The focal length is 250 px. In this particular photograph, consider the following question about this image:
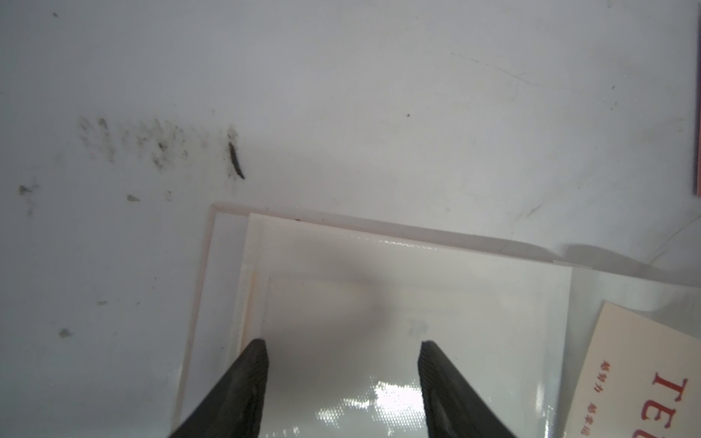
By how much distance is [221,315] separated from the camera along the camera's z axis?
101mm

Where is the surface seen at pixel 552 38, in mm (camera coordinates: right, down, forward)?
(122, -102, 150)

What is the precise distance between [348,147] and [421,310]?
7.8 centimetres

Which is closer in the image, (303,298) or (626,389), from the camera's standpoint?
(303,298)

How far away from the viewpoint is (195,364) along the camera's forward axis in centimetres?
10.0

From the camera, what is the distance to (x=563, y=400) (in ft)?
0.46

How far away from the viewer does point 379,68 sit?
11.9 cm

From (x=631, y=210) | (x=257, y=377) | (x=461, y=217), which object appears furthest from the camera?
(x=631, y=210)

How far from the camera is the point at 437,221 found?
5.04 inches

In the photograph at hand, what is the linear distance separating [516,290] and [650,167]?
0.489 ft

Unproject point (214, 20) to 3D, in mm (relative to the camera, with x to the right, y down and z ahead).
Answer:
(-55, -75, 100)

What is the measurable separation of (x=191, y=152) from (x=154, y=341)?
0.228ft

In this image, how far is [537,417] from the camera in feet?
0.44

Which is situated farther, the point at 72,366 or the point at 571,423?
the point at 571,423

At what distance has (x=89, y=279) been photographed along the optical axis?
9.1 centimetres

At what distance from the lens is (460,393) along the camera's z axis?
0.07 metres

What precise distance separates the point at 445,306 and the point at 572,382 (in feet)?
0.29

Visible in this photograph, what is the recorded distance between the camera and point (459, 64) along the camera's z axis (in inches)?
5.18

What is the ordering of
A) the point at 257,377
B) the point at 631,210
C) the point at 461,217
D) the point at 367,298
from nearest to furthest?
1. the point at 257,377
2. the point at 367,298
3. the point at 461,217
4. the point at 631,210

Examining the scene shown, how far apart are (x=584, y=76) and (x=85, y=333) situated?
0.28m

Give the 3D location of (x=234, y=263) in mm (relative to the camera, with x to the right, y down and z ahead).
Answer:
(-47, 17, 102)

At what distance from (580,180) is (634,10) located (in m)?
0.13

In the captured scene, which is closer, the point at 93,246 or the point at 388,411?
the point at 93,246
